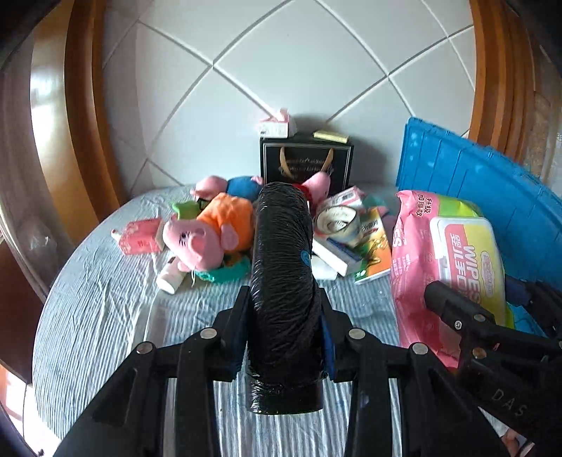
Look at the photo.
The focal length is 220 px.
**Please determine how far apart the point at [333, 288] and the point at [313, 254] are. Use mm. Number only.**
77

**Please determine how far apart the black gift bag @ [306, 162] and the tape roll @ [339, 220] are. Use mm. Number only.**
269

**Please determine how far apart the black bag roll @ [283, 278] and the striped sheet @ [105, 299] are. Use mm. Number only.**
461

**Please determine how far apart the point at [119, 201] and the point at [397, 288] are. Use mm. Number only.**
918

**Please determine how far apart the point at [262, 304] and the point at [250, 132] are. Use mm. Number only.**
693

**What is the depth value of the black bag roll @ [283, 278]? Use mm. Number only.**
107

